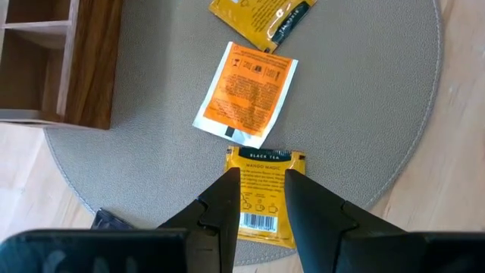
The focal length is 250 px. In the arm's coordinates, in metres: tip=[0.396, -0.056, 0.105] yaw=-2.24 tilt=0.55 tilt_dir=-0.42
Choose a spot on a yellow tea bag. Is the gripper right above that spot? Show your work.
Yellow tea bag: pixel (263, 199)
Where the gripper would land: (274, 183)
Gap right in the picture ≈ -0.009 m
Gap up in the picture ≈ -0.012 m
Picture right, in the arm's axes = (cos(yaw), sin(yaw)) = (cos(-2.24), sin(-2.24)) = (-0.620, -0.784)
Picture up, in the arm's axes = (-sin(yaw), cos(yaw)) = (0.784, -0.620)
Move = gap right × picture right + gap up × picture up = -0.009 × (-0.620, -0.784) + (-0.012) × (0.784, -0.620) = (-0.004, 0.014) m
Goal = tip + move = (0.396, -0.056) + (-0.004, 0.014) = (0.392, -0.042) m
Distance to move = √((-0.004)² + 0.014²) = 0.015 m
Lined up (within 0.02 m)? 0.015 < 0.02, so yes
